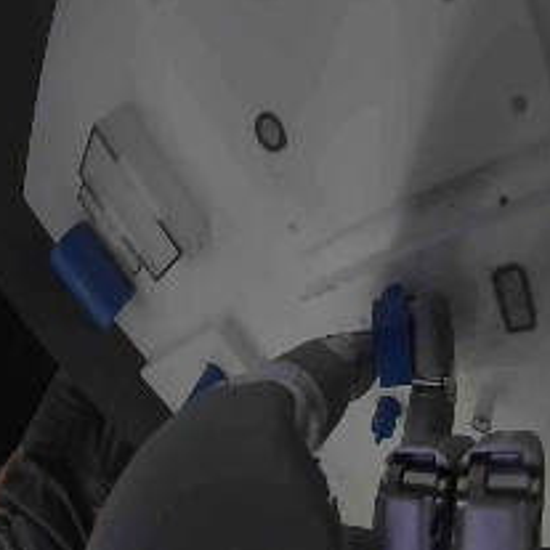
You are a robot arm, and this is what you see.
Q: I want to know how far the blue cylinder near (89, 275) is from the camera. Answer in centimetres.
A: approximately 24.8 cm
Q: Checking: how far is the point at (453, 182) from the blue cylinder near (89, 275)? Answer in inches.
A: approximately 9.2 in
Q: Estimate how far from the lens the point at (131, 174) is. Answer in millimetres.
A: approximately 175 mm
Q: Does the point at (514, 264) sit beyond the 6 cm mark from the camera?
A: yes
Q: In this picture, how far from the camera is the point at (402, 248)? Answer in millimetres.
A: approximately 134 mm
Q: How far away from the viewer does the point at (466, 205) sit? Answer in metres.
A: approximately 0.114 m
